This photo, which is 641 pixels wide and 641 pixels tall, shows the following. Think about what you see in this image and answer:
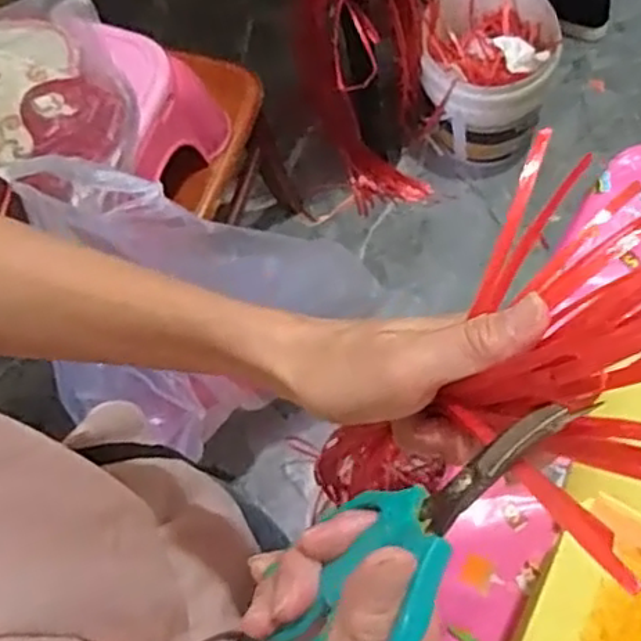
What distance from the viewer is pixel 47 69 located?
980mm

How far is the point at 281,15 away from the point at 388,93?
296mm

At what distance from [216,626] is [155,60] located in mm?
760

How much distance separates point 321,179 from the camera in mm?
1562

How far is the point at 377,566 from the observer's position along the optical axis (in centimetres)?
24.1

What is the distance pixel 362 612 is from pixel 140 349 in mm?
170

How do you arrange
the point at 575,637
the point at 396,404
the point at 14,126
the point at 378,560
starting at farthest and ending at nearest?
the point at 14,126 → the point at 575,637 → the point at 396,404 → the point at 378,560

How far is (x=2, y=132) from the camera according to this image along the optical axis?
37.74 inches

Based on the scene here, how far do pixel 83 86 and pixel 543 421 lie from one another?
833 millimetres

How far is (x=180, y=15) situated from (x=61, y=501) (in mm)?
1456

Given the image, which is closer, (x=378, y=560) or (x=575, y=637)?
(x=378, y=560)

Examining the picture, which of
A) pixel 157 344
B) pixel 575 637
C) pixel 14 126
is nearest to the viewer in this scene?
pixel 157 344

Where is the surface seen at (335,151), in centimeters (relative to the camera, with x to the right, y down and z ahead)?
(3.5, -33.0, 156.4)

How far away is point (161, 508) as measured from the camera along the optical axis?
49.7cm

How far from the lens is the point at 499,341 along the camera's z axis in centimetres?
27.7

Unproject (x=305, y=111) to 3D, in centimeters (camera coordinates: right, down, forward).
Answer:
(-2.4, -41.4, 159.5)

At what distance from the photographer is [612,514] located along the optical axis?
1.564ft

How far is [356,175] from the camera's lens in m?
1.536

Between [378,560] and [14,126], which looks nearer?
[378,560]

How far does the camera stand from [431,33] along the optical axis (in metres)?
1.393

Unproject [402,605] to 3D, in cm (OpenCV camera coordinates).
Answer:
(2.6, 9.0, 24.9)

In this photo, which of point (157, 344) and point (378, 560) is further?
point (157, 344)

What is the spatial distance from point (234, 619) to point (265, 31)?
4.362ft
